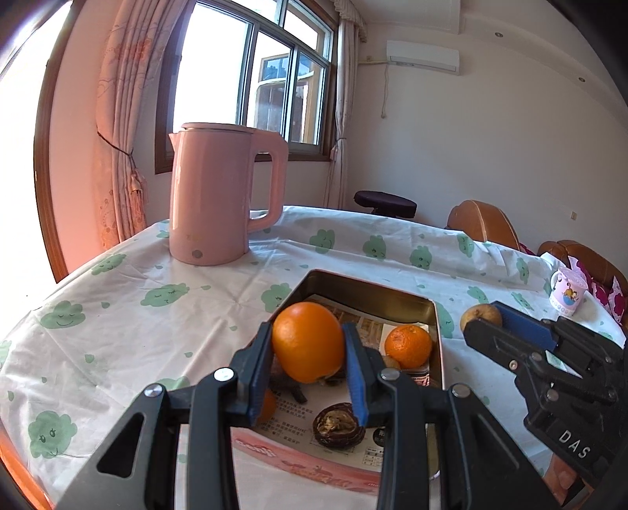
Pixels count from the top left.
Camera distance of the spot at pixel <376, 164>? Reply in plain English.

From the viewpoint of this photo, the spot at pixel <376, 164> is 232.4 cm away.

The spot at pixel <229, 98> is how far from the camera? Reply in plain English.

The depth of the spot at pixel <229, 98> is 110.2 cm.

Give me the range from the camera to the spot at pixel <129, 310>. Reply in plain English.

Looking through the camera, the spot at pixel <129, 310> is about 22.6 cm away.

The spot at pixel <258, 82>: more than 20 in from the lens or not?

yes

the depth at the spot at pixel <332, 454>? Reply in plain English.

From where the picture was taken, the spot at pixel <332, 454> is about 13.1 cm away.

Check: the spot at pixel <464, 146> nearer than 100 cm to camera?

no

